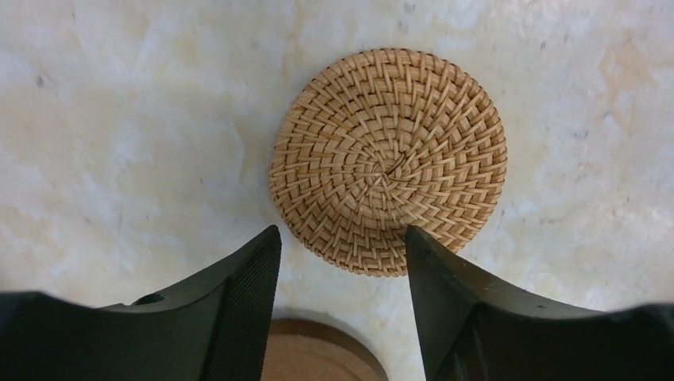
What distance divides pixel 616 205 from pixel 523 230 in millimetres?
41

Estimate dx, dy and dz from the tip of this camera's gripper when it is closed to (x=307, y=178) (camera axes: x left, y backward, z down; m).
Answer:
(0.015, 0.001, -0.025)

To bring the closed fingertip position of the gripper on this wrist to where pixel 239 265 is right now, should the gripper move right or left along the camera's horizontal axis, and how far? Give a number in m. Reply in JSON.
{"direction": "left", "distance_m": 0.029}

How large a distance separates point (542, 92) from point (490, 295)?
0.10m

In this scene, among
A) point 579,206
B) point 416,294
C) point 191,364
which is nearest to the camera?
point 191,364

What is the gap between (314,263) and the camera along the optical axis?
165 millimetres

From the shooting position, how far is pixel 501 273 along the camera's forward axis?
163mm

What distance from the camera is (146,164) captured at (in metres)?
0.15

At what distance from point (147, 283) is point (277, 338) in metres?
0.07

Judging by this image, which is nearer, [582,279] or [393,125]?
[393,125]

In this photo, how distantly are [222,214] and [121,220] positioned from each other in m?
0.05

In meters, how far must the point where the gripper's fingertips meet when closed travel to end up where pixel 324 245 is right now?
0.01

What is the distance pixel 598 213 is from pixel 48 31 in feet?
0.81

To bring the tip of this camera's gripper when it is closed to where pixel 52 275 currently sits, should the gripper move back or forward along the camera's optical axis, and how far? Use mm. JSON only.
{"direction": "forward", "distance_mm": 24}

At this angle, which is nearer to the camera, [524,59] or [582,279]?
[524,59]

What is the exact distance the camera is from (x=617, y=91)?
135 mm

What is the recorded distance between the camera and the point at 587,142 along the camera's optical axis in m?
0.14

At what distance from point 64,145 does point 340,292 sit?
14.3 cm

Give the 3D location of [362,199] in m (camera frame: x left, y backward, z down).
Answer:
(-0.009, -0.149, 0.004)

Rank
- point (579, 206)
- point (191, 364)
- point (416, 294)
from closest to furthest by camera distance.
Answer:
point (191, 364)
point (416, 294)
point (579, 206)

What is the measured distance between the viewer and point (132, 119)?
14.7 centimetres

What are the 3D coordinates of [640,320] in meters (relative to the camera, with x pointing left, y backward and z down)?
(-0.032, -0.037, 0.014)

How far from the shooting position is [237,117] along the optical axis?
14.5 cm

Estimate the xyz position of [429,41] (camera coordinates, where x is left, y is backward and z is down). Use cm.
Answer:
(-3.4, -13.3, -5.8)

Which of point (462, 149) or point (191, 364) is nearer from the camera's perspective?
point (191, 364)

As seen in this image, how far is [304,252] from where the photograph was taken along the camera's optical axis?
0.16m

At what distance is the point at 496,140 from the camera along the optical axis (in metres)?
0.14
